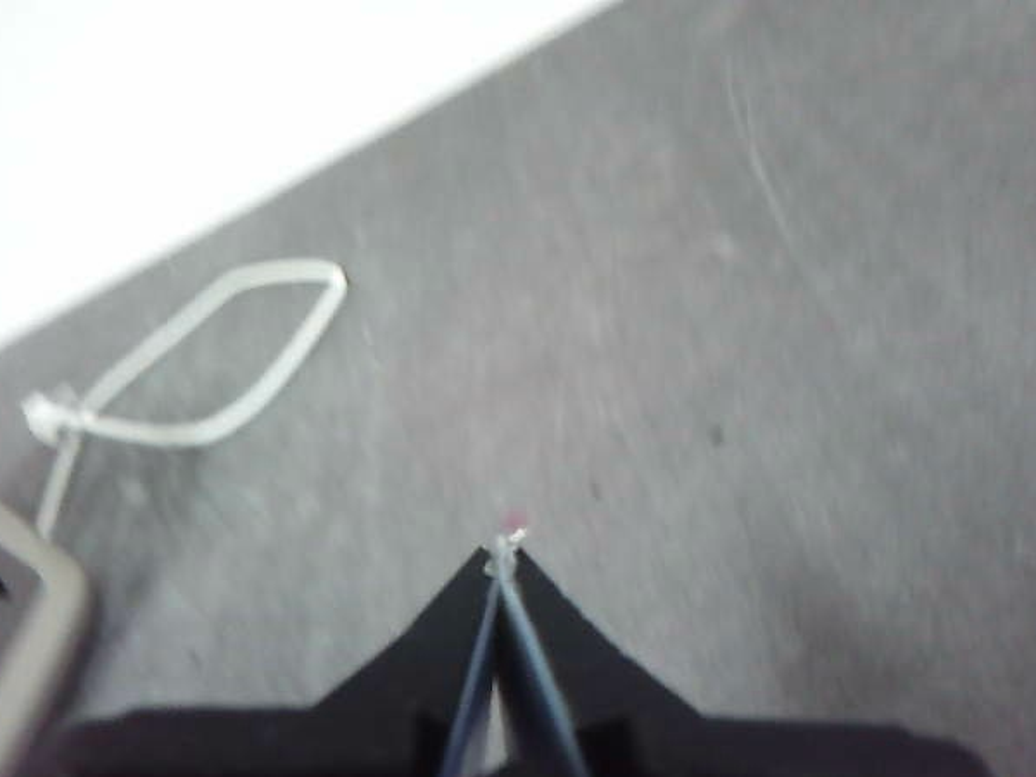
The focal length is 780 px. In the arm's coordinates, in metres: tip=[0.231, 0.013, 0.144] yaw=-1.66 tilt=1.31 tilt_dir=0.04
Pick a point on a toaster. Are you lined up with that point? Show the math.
Toaster: at (9, 638)
Spot straight below the gripper: below the image
Offset right in the image ≈ -0.273 m
Offset up in the image ≈ 0.115 m
Image right, in the arm's axes = (cos(yaw), sin(yaw)) = (cos(-1.66), sin(-1.66)) = (-0.089, -0.996)
Image up, in the arm's axes = (-sin(yaw), cos(yaw)) = (0.996, -0.089)
Move = offset right · image right + offset up · image up = -0.273 · (-0.089, -0.996) + 0.115 · (0.996, -0.089) = (0.139, 0.262) m
New position = tip + move = (0.231, 0.013) + (0.139, 0.262) = (0.370, 0.275) m
Distance to move = √(0.139² + 0.262²) = 0.297 m
Lined up (within 0.02 m)? 0.297 ≥ 0.02, so no
